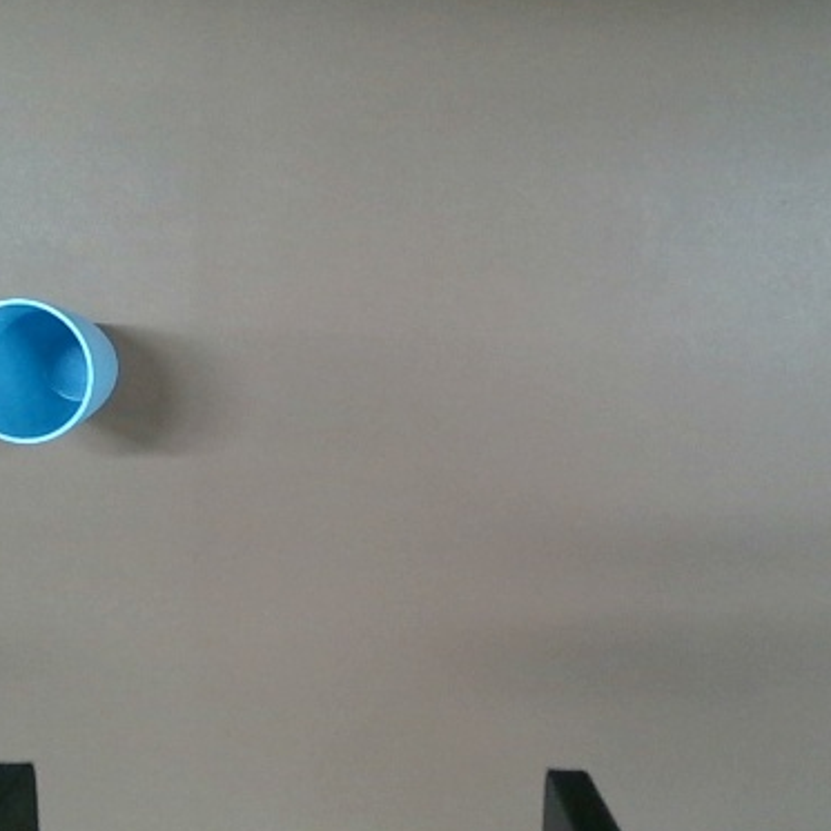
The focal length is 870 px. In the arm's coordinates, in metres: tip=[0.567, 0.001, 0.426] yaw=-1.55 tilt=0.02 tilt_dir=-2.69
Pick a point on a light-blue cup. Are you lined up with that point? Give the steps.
Light-blue cup: at (30, 364)
Where the gripper would land: (328, 480)
Error right in the picture: about -0.187 m
Error up in the picture: about 0.081 m
Picture right, in the arm's axes = (cos(yaw), sin(yaw)) = (cos(-1.55), sin(-1.55)) = (0.021, -1.000)
Picture up, in the arm's axes = (-sin(yaw), cos(yaw)) = (1.000, 0.021)
Move = error right * picture right + error up * picture up = -0.187 * (0.021, -1.000) + 0.081 * (1.000, 0.021) = (0.077, 0.189) m
New position = tip + move = (0.567, 0.001) + (0.077, 0.189) = (0.644, 0.190) m
Distance to move = sqrt(0.077^2 + 0.189^2) = 0.204 m
Lined up (within 0.02 m)? 0.204 >= 0.02, so no
